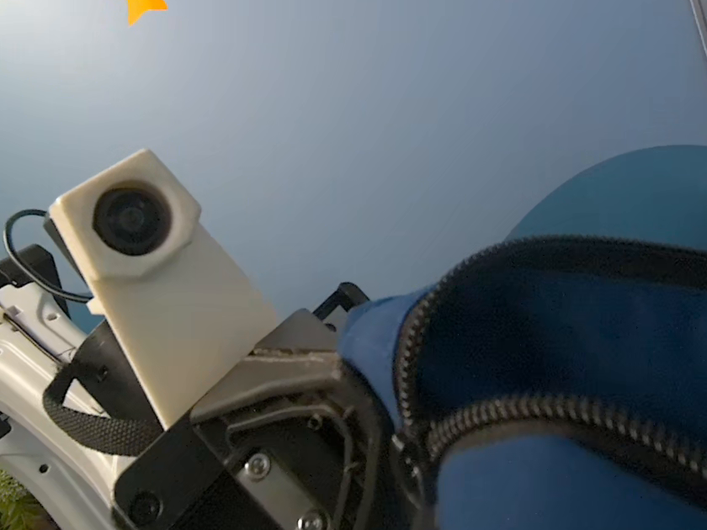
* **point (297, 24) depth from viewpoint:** 0.689 metres
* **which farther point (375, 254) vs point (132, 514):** Point (375, 254)
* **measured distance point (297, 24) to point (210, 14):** 0.100 metres
